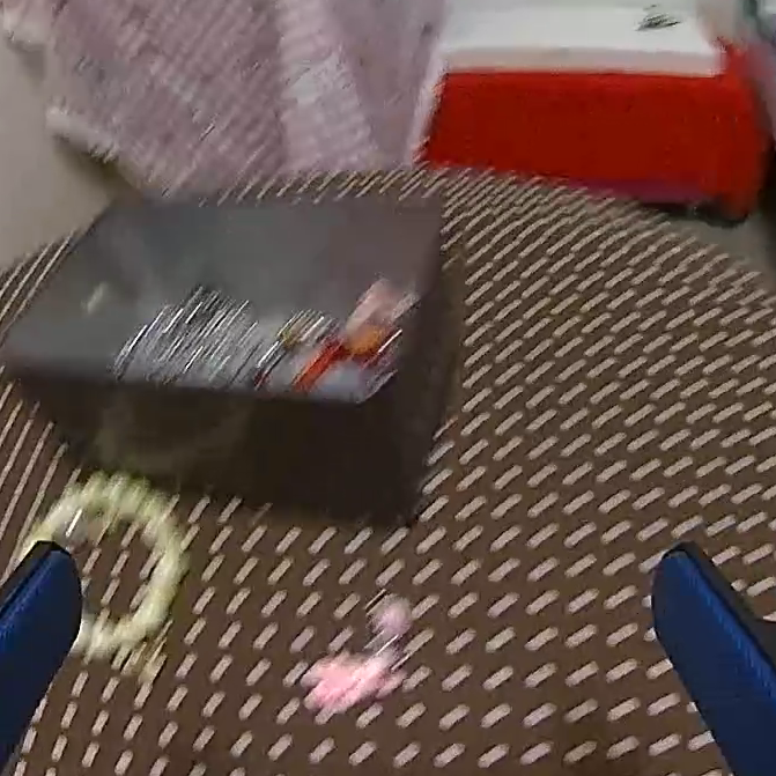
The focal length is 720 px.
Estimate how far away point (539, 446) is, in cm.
24.3
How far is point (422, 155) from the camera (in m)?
1.44
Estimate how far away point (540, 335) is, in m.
0.28
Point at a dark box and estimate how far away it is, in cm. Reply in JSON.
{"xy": [349, 460], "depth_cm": 20.3}
